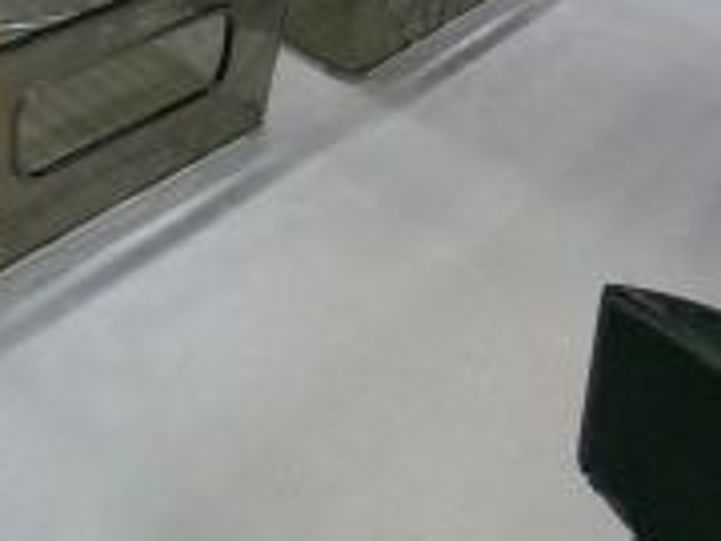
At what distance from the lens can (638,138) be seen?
1.218 feet

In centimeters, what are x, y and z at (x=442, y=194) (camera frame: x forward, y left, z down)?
(32.0, -2.7, -2.7)

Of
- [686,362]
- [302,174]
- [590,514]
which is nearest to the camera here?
[686,362]

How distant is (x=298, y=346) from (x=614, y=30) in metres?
0.26

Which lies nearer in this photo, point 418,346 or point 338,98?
point 418,346

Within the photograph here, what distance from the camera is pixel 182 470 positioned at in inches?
8.52

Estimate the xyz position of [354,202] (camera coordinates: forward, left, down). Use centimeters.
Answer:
(30.6, 0.3, -2.3)

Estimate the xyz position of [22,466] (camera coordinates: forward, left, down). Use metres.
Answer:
(0.205, 0.084, 0.049)

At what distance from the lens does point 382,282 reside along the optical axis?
11.08 inches

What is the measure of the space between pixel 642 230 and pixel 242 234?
0.470 feet

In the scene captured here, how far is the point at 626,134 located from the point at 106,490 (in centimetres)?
25.8

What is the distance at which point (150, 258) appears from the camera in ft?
0.87

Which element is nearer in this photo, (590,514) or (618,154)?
(590,514)

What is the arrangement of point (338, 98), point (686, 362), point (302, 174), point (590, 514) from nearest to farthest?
1. point (686, 362)
2. point (590, 514)
3. point (302, 174)
4. point (338, 98)

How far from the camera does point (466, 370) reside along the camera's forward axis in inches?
10.37

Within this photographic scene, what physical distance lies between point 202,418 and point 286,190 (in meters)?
0.10

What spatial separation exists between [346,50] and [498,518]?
19.7cm

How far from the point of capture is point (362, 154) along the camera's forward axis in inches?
12.86

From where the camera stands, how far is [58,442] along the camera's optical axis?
0.21 meters

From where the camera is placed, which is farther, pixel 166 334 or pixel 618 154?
pixel 618 154

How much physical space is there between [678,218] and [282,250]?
14.9cm

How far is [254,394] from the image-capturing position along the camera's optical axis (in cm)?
23.9

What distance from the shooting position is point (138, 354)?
0.24m
